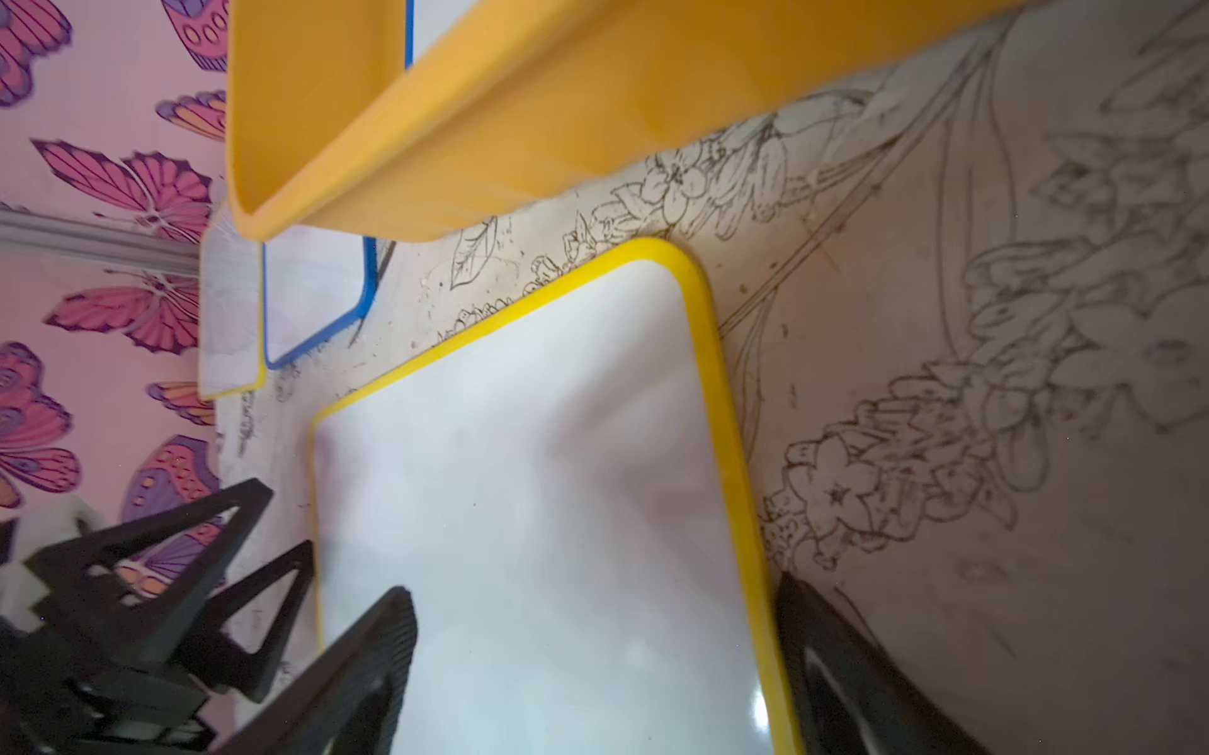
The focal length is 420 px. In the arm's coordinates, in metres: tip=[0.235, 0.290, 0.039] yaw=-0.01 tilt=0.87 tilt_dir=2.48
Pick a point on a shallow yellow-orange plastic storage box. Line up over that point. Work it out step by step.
Shallow yellow-orange plastic storage box: at (413, 129)
Spot straight below the gripper: (672, 569)
Error right in the picture ≈ -0.008 m
Error up in the picture ≈ 0.089 m
Picture right, in the arm's axes = (cos(yaw), sin(yaw)) = (cos(-0.01), sin(-0.01)) = (1.000, -0.010)
Picture up, in the arm's axes = (-sin(yaw), cos(yaw)) = (0.010, 1.000)
Move = error right × picture right + error up × picture up = -0.008 × (1.000, -0.010) + 0.089 × (0.010, 1.000) = (-0.007, 0.089) m
Goal = tip + move = (0.235, 0.290) + (-0.007, 0.089) = (0.228, 0.379) m
Distance to move = √((-0.007)² + 0.089²) = 0.089 m
Lined up to begin with (within 0.02 m)? 0.089 ≥ 0.02, so no
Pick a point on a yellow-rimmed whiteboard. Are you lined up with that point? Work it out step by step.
Yellow-rimmed whiteboard: at (531, 473)
Spot straight below the gripper: (672, 569)
Error right in the picture ≈ -0.059 m
Error up in the picture ≈ 0.016 m
Picture right, in the arm's axes = (cos(yaw), sin(yaw)) = (cos(-0.01), sin(-0.01)) = (1.000, -0.010)
Picture up, in the arm's axes = (-sin(yaw), cos(yaw)) = (0.010, 1.000)
Move = error right × picture right + error up × picture up = -0.059 × (1.000, -0.010) + 0.016 × (0.010, 1.000) = (-0.059, 0.017) m
Goal = tip + move = (0.235, 0.290) + (-0.059, 0.017) = (0.176, 0.307) m
Distance to move = √((-0.059)² + 0.017²) = 0.061 m
Lined up (within 0.02 m)? 0.061 ≥ 0.02, so no
